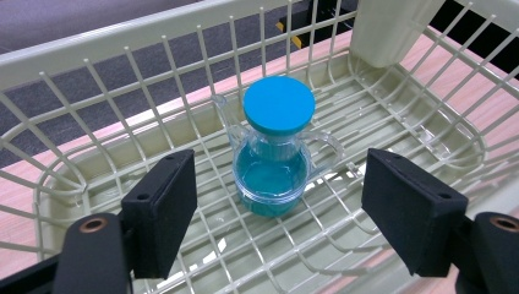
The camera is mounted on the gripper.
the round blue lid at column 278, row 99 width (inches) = 1.6
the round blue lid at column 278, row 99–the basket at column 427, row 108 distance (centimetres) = 22.2
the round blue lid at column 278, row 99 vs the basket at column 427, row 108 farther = basket
